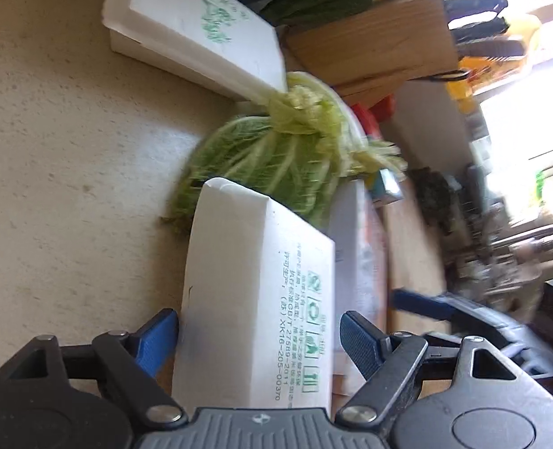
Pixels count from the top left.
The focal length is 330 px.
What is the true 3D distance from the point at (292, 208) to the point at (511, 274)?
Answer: 35.0in
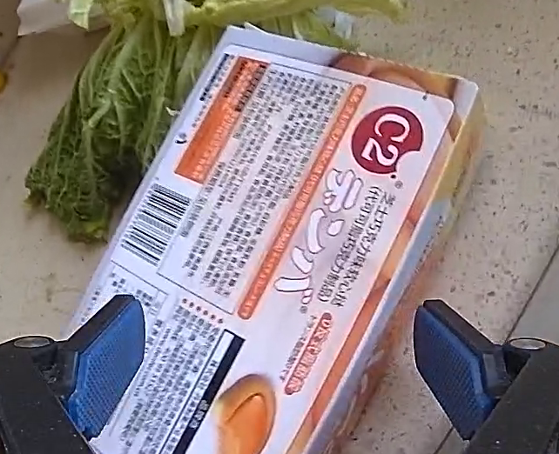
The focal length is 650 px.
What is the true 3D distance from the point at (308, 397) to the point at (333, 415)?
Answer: 0.3in
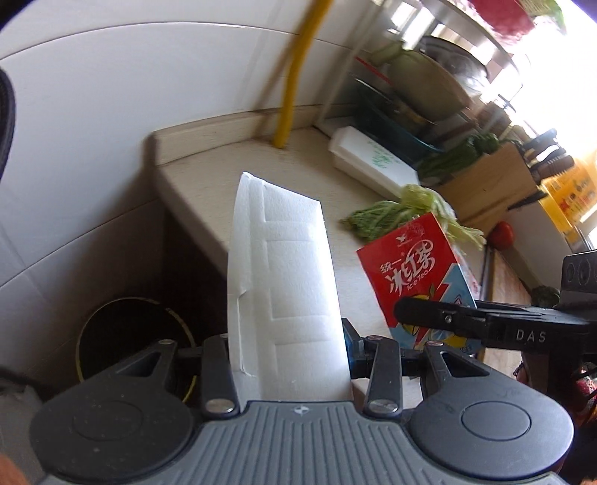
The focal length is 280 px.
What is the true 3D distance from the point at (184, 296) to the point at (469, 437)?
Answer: 19.9in
